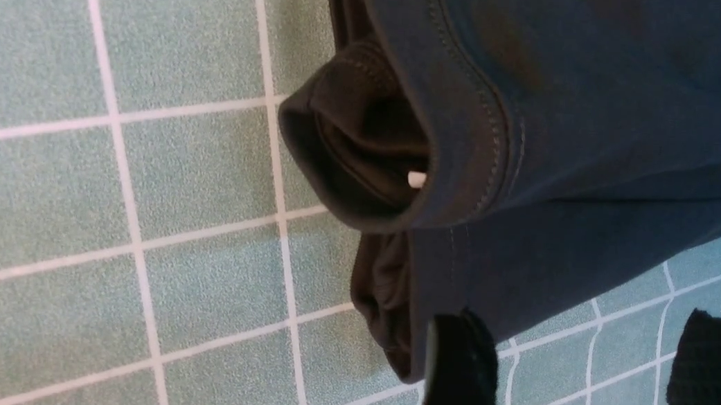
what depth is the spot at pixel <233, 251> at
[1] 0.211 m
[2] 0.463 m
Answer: 1
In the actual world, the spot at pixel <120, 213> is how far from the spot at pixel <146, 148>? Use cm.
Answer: 2.2 cm
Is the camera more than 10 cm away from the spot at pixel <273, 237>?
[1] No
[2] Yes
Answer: 2
